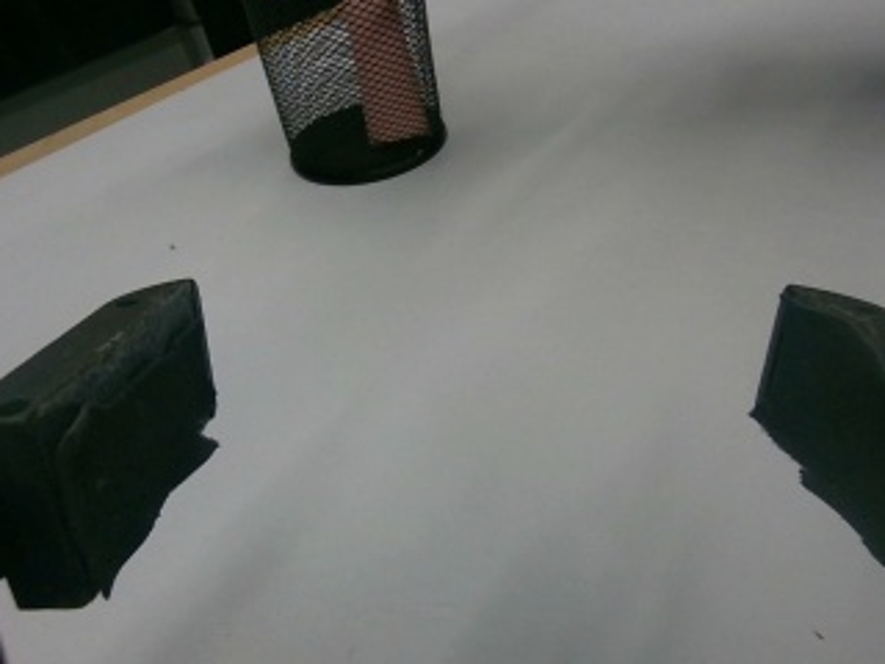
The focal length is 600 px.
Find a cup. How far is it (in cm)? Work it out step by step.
Position in the image: (352, 87)
Edges: (275, 97), (433, 71)
Size in the image = sqrt((433 - 275)^2 + (97 - 71)^2) = 160 px
Actual size: about 7.5 cm
Distance = focal length * actual size / size in the image = 600 * 7.5 / 160 = 28.1 cm
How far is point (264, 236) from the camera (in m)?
0.268
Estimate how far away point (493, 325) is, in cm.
20.5
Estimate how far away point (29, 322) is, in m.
0.243
